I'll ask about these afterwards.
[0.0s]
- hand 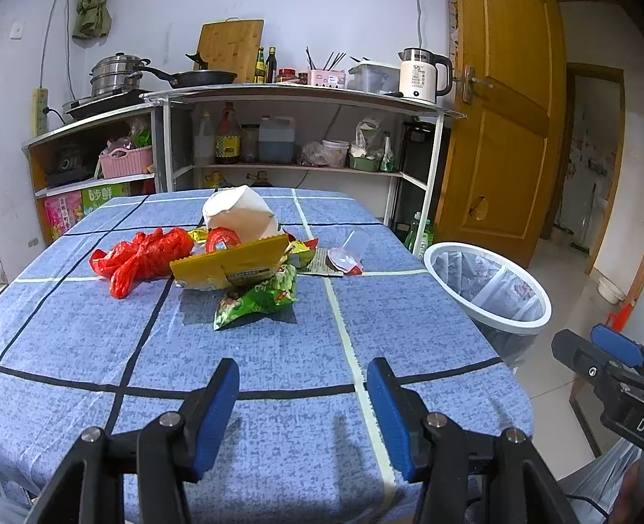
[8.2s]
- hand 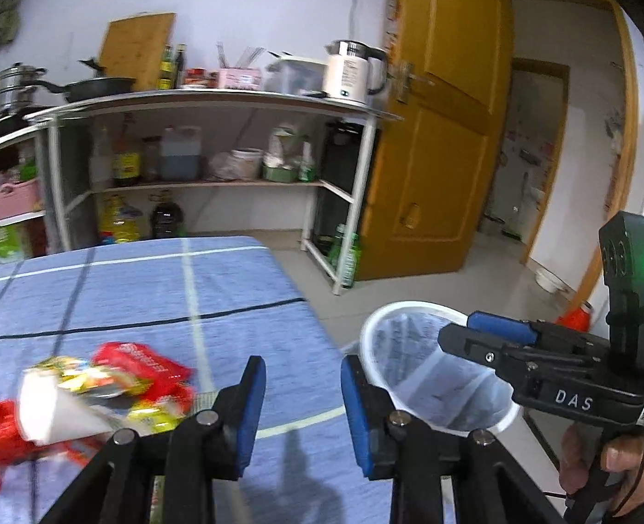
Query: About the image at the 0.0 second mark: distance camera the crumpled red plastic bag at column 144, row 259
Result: Around 0.246 m.
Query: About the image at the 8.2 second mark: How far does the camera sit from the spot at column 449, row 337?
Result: Around 0.156 m.
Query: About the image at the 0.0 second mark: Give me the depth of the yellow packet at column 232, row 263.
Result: Around 0.191 m.
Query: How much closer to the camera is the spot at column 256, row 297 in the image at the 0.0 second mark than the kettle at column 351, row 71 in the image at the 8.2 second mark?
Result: 0.521 m.
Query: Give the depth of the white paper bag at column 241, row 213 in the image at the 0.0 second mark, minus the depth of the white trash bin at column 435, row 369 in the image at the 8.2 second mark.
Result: -0.161 m.
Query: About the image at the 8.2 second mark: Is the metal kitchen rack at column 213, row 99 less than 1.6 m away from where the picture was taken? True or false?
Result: True.
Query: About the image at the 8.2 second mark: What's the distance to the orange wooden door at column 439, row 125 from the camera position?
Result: Around 1.053 m.
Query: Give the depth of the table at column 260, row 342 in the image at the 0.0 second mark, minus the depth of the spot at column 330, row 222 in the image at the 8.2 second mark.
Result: -1.063 m.
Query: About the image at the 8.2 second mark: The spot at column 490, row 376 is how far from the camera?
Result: Around 0.353 m.
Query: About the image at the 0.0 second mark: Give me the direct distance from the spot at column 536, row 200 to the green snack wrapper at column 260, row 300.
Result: Around 1.671 m.
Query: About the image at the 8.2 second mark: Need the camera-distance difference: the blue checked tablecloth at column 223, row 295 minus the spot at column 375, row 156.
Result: Around -0.737 m.
